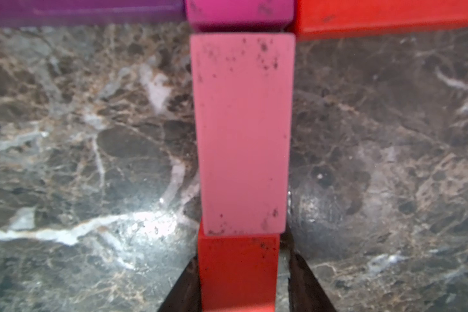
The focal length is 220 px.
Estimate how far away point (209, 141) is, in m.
0.07
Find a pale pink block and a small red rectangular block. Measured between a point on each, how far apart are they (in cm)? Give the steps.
Pale pink block: at (242, 63), depth ≈ 6.0 cm
Small red rectangular block: at (238, 261), depth ≈ 7.9 cm
Offset across the image ≈ 6.1 cm
Depth offset = 7.9 - 6.0 = 1.9 cm
Total distance = sqrt(offset across the image^2 + depth offset^2) = sqrt(6.1^2 + 1.9^2) = 6.4 cm
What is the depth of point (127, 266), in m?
0.10
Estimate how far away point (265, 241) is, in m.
0.08
